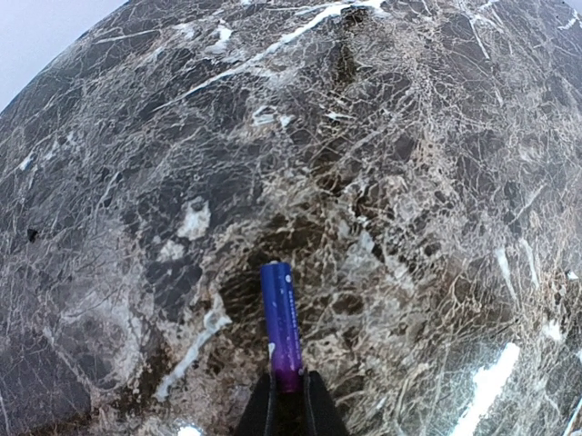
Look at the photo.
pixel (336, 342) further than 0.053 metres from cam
Yes.

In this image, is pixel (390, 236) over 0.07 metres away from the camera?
Yes.

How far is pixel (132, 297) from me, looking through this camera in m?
0.106

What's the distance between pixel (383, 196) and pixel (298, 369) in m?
0.072

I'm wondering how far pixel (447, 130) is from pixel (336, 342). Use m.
0.107

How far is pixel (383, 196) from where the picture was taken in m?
0.118

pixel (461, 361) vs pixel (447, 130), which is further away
pixel (447, 130)

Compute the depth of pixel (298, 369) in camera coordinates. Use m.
0.095

